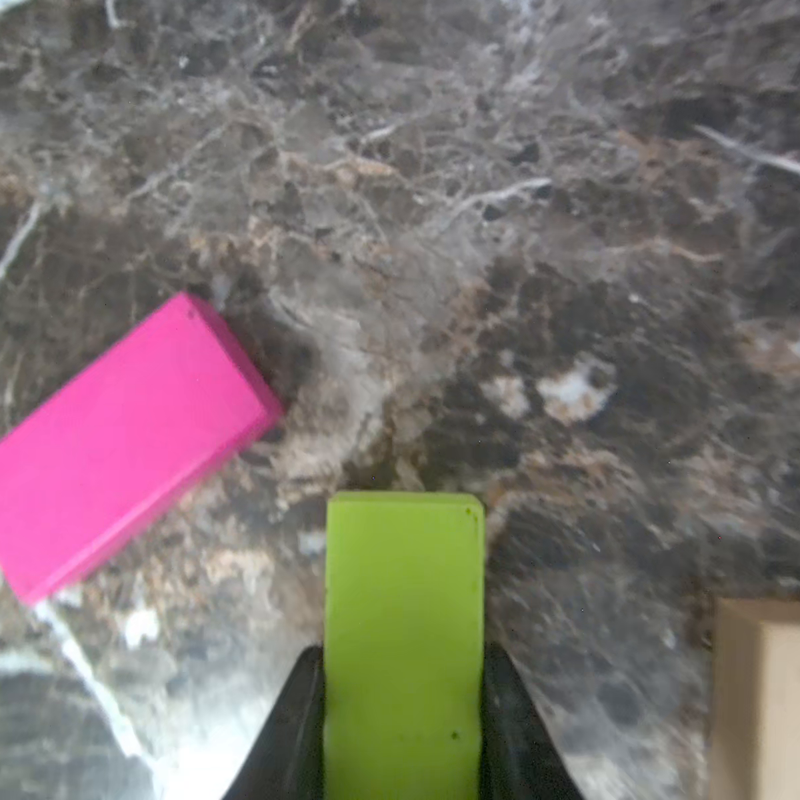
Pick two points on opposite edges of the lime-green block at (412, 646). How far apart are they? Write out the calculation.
True size ≈ 2.9 cm
Edges: (325, 645), (483, 647)
Size in pixels = √((483 − 325)² + (647 − 645)²) = 158 px
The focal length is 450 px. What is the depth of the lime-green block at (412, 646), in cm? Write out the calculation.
Depth = focal length × true size / size in pixels = 450 × 2.9 / 158 = 8.3 cm
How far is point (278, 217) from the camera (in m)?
0.104
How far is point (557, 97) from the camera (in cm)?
10.3
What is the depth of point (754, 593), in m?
0.099
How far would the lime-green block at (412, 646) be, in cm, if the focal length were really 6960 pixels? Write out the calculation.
Depth = focal length × true size / size in pixels = 6960 × 2.9 / 158 = 127.7 cm
